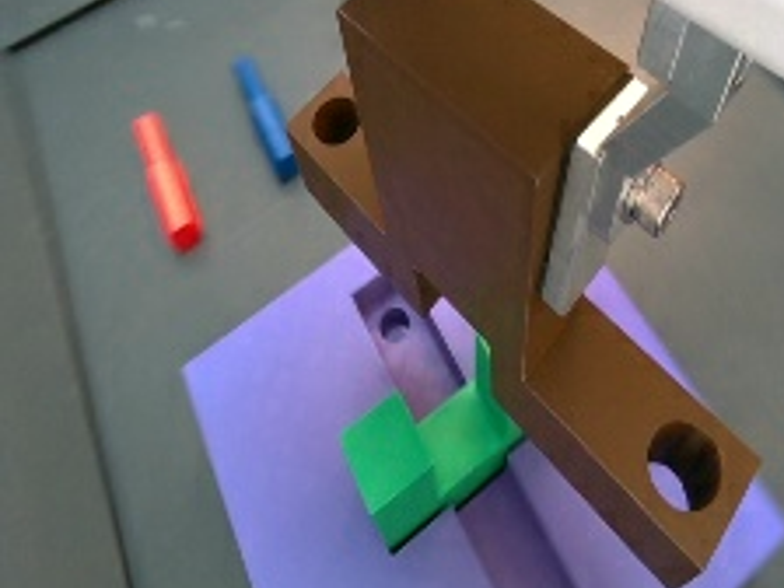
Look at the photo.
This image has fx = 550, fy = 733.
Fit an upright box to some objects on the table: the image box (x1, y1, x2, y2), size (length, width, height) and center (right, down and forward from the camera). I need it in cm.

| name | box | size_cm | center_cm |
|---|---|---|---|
| red peg | [133, 112, 203, 252] | [10.2, 2.9, 2.0] | [-17.1, -6.6, 43.4] |

